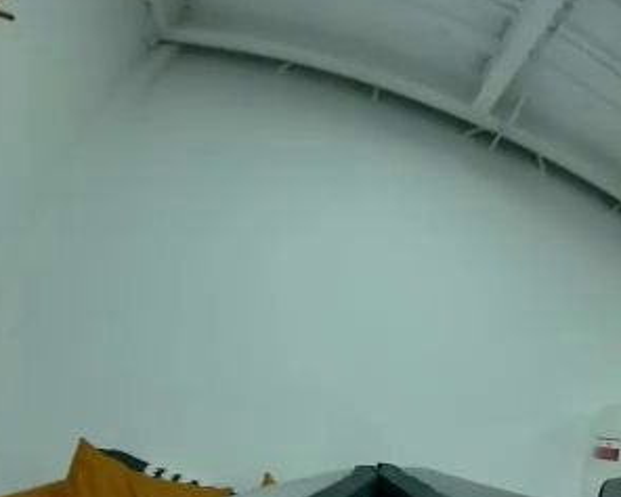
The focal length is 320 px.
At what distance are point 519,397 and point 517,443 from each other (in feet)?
0.690

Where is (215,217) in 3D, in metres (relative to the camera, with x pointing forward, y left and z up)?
(1.432, 0.424, 0.145)

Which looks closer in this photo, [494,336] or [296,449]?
[296,449]

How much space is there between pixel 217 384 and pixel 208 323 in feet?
0.790

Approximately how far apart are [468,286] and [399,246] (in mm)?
375

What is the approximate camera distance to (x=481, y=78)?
5.059 feet

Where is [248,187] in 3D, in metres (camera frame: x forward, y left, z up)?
(1.506, 0.288, 0.285)

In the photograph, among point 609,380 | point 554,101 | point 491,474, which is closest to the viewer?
point 491,474

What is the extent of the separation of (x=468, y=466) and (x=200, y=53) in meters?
2.707

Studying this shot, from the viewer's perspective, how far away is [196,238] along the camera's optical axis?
4.540 feet

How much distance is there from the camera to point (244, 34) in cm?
173.9

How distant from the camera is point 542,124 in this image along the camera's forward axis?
1.602 meters

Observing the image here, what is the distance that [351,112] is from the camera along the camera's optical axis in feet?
5.772

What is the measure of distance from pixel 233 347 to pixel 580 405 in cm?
165.6

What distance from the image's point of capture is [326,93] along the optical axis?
1.816m

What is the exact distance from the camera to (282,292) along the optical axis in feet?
4.240

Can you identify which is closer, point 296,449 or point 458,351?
point 296,449

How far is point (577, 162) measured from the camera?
1527mm

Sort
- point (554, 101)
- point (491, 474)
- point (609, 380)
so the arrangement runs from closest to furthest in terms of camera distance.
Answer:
point (491, 474) < point (609, 380) < point (554, 101)

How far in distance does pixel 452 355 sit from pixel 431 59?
1.586 m

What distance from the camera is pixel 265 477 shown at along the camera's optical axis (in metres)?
0.903

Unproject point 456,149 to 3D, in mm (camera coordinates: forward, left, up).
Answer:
(1698, -810, 591)

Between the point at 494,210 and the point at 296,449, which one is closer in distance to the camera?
the point at 296,449
